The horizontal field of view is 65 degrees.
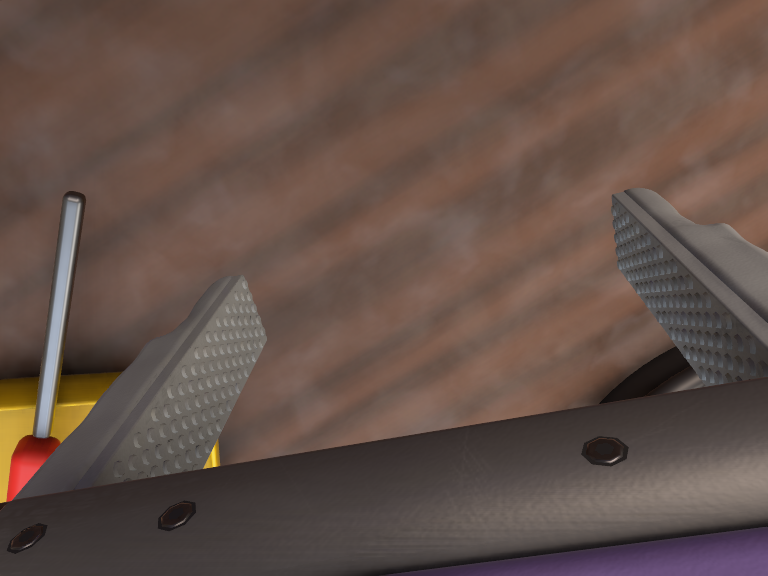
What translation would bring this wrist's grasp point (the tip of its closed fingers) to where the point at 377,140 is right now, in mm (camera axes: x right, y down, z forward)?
(-17, -74, 139)

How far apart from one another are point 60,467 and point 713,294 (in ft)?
0.40

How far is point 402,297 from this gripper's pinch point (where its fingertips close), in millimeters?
187

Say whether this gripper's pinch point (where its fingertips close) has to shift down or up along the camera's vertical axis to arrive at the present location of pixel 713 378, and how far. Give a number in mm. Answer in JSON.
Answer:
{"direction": "down", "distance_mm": 23}

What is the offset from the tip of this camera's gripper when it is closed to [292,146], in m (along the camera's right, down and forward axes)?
(-0.061, -0.069, 0.131)

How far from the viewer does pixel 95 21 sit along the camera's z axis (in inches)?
10.76

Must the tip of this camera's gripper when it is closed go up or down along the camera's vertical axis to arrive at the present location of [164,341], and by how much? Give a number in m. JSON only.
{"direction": "down", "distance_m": 0.018}

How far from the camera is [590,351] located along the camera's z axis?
423mm

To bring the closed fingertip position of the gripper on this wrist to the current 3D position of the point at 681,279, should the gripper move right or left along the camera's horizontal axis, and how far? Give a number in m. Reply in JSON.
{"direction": "right", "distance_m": 0.048}

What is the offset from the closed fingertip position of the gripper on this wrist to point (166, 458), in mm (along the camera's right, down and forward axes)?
(-59, 41, -57)

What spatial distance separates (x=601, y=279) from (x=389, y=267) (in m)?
0.14

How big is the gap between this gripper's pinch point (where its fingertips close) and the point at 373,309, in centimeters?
18.9

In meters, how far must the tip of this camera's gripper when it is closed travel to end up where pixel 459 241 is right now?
0.18

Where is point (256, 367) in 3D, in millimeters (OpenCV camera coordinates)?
(-78, 49, 374)

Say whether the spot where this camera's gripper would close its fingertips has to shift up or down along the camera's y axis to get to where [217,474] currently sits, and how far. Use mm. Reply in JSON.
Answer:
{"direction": "down", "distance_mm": 29}

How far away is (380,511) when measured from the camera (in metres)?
0.07

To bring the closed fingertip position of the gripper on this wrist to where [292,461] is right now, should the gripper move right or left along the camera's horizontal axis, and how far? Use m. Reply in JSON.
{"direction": "left", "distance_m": 0.025}

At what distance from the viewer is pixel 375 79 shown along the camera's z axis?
0.31 m

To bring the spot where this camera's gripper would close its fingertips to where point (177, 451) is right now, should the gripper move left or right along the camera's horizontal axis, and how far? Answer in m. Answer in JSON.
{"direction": "left", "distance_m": 0.058}

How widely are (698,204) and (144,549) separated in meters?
0.40
